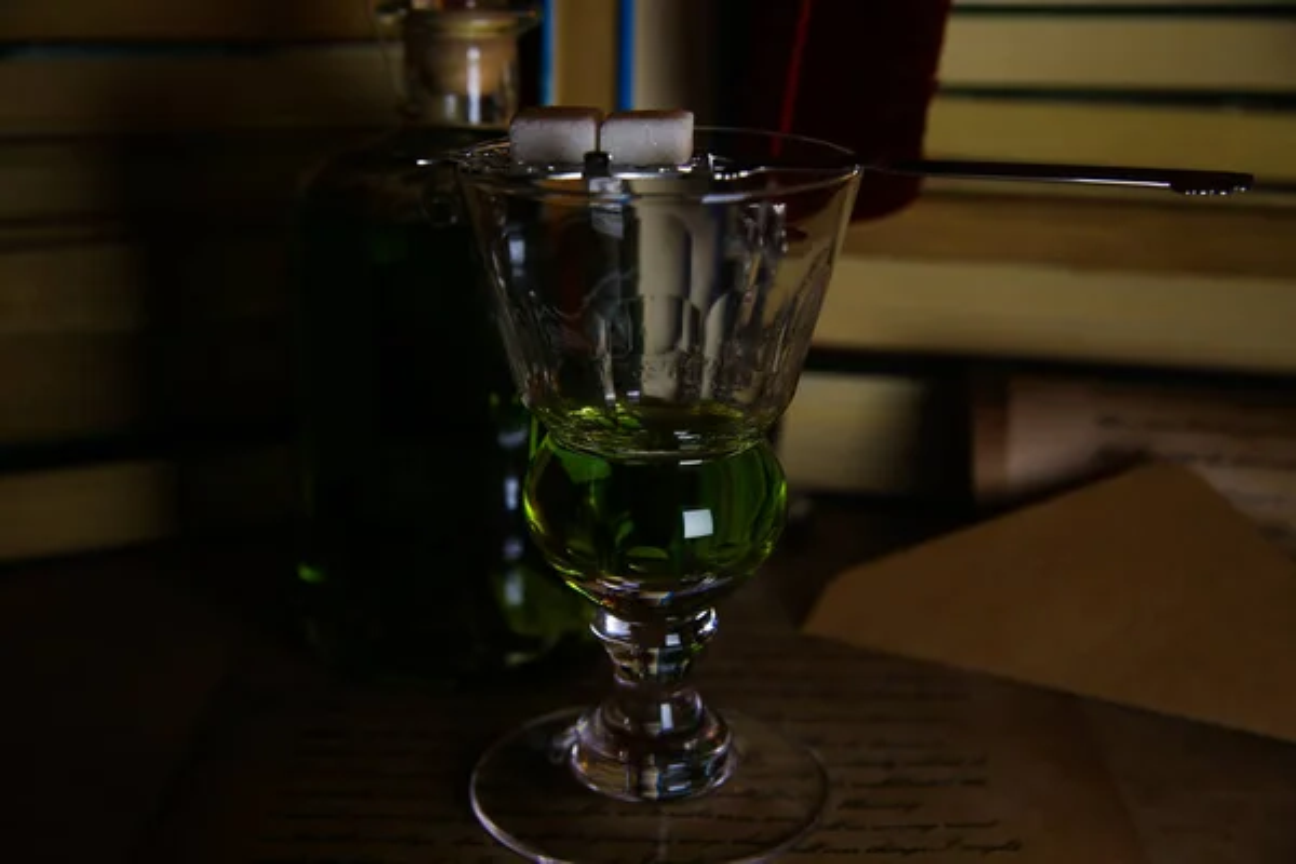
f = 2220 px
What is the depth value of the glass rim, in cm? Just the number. 44.4
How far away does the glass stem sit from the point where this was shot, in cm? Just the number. 50.2
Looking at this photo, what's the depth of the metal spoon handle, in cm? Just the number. 45.3
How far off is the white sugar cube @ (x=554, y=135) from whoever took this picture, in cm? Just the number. 45.5
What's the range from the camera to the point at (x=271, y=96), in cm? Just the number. 59.3
